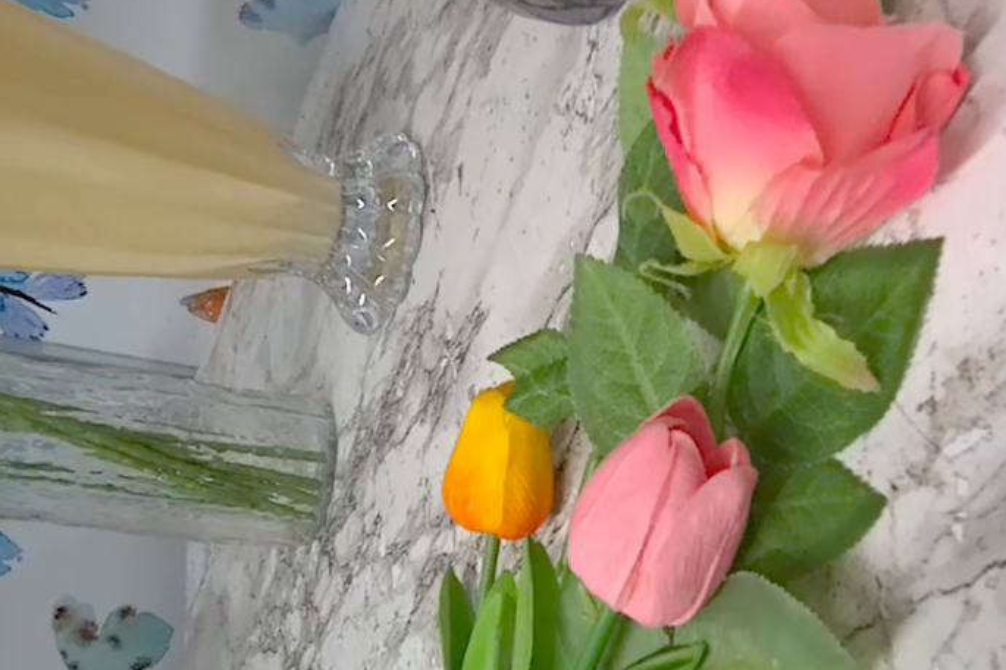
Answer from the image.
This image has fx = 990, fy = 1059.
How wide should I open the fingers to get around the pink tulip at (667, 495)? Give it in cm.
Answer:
4
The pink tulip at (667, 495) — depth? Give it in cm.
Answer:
21
